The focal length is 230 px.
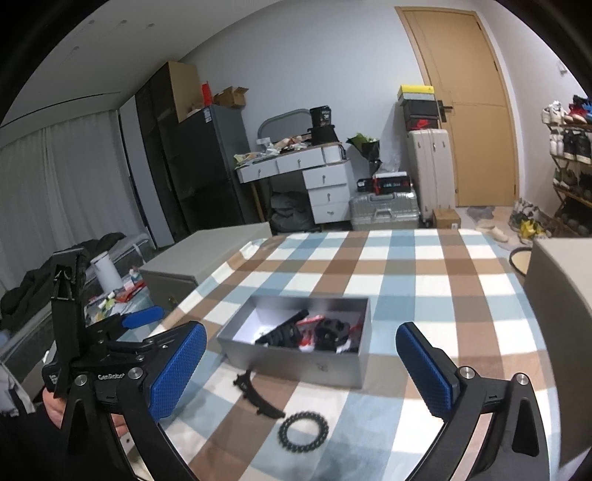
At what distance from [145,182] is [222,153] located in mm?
1480

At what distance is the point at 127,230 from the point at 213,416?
3.451 metres

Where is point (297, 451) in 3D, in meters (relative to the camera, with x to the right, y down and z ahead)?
(-0.005, 0.193, 0.165)

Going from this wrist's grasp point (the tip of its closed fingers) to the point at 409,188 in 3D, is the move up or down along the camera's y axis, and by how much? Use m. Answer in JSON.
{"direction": "up", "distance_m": 0.479}

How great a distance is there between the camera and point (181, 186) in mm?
2234

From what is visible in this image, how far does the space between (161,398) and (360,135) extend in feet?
6.284

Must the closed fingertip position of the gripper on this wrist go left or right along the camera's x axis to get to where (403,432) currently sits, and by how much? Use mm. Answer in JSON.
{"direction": "right", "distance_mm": 98}

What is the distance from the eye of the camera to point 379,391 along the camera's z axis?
0.213 metres

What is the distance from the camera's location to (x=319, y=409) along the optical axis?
21.2 centimetres

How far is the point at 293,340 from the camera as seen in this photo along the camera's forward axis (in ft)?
0.917

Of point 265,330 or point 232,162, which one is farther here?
point 232,162

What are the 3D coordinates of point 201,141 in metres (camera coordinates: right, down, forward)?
(-0.971, -1.108, 1.829)

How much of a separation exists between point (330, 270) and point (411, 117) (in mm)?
1518

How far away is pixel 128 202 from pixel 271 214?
2322 millimetres

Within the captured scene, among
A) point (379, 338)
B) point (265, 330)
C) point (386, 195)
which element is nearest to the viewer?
point (379, 338)

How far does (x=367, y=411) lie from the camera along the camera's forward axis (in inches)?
7.67

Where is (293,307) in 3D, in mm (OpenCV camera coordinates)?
(-13, 72, 324)

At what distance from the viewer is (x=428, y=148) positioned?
1271 millimetres

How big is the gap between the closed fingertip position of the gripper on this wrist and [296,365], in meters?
0.135

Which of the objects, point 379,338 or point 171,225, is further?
point 171,225

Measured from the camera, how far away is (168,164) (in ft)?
7.081

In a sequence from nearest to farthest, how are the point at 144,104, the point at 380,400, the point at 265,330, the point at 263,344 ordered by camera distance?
the point at 380,400 → the point at 263,344 → the point at 265,330 → the point at 144,104

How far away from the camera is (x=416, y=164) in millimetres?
1398

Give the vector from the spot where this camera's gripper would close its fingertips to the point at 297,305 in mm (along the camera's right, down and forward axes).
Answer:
(-8, 32, 191)

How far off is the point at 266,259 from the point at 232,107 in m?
2.132

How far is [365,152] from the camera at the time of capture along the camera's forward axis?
5.613 feet

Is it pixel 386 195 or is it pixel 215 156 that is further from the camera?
pixel 215 156
